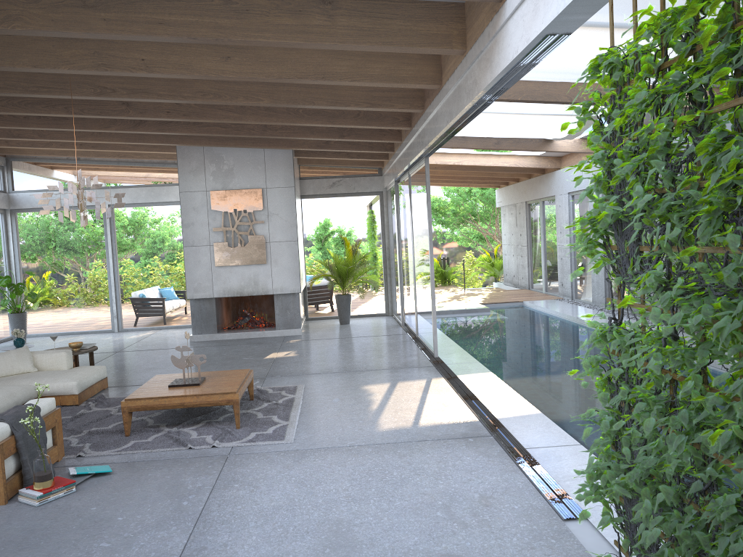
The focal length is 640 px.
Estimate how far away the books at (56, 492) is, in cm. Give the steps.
Opposite edges: (18, 494), (74, 490)
True span ≈ 39.3 cm
Apparent span = √((74 - 18)² + (494 - 490)²) = 56 px
Distance from the camera = focal length · true span / apparent span = 640 · 39.3 / 56 = 449.1 cm
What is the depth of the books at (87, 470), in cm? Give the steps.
Opposite edges: (69, 471), (111, 468)
True span ≈ 32.1 cm
Apparent span = √((111 - 69)² + (471 - 468)²) = 42 px
Distance from the camera = focal length · true span / apparent span = 640 · 32.1 / 42 = 489.1 cm
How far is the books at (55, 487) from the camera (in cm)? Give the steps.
Opposite edges: (18, 493), (75, 481)
True span ≈ 40.4 cm
Apparent span = √((75 - 18)² + (493 - 481)²) = 58 px
Distance from the camera = focal length · true span / apparent span = 640 · 40.4 / 58 = 445.8 cm
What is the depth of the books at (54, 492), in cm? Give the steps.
Opposite edges: (18, 494), (74, 489)
True span ≈ 39.3 cm
Apparent span = √((74 - 18)² + (494 - 489)²) = 56 px
Distance from the camera = focal length · true span / apparent span = 640 · 39.3 / 56 = 449.1 cm
